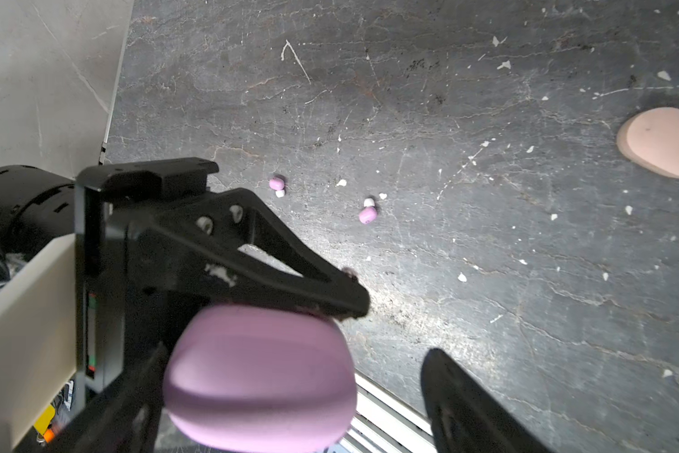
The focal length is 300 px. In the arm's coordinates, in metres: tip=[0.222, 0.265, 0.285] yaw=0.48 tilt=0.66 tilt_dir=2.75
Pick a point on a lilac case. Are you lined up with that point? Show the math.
Lilac case: at (257, 377)
Spot straight below the gripper: (302, 361)
Gap right in the picture ≈ -0.009 m
Gap up in the picture ≈ -0.002 m
Picture right, in the arm's axes = (cos(yaw), sin(yaw)) = (cos(0.48), sin(0.48)) = (0.887, 0.462)
Picture up, in the arm's axes = (-sin(yaw), cos(yaw)) = (-0.462, 0.887)
Move = gap right · picture right + gap up · picture up = -0.009 · (0.887, 0.462) + (-0.002) · (-0.462, 0.887) = (-0.007, -0.006) m
New position = tip + move = (0.222, 0.265) + (-0.007, -0.006) = (0.215, 0.259) m
Distance to move = √((-0.007)² + (-0.006)²) = 0.009 m
Lined up (within 0.02 m)? 0.009 < 0.02, so yes
